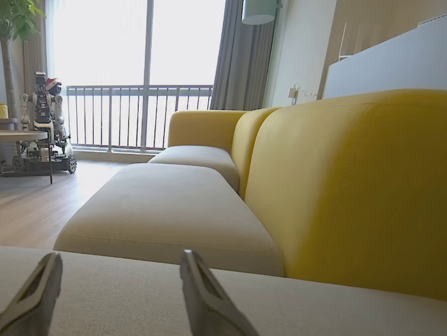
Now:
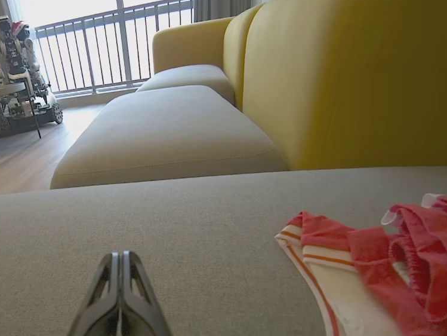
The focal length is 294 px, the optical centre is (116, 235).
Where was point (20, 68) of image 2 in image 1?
[46, 118]
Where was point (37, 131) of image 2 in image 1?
[49, 177]
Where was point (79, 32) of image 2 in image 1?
[105, 97]
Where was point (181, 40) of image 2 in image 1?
[196, 122]
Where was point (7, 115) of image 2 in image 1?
[24, 156]
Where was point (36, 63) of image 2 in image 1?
[61, 117]
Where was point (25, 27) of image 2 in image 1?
[58, 84]
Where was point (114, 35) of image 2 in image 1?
[137, 106]
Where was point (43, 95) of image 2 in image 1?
[62, 146]
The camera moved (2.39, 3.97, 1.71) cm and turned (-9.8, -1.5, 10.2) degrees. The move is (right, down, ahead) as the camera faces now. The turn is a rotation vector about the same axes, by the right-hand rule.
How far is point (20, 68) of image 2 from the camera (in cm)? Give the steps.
Same point in image 1: (46, 118)
Lens distortion: small
Without the rotation = (46, 118) rotated by (9.8, 1.5, -10.2) degrees = (23, 72)
Disparity in y = 72 − 68 = 4 px, too small to triangulate
Depth by eye ≈ 272.6 cm
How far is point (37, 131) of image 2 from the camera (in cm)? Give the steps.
Same point in image 1: (49, 177)
Lens distortion: small
Without the rotation = (49, 177) rotated by (9.8, 1.5, -10.2) degrees = (40, 136)
Disparity in y = 136 − 131 = 5 px, too small to triangulate
Depth by eye ≈ 283.4 cm
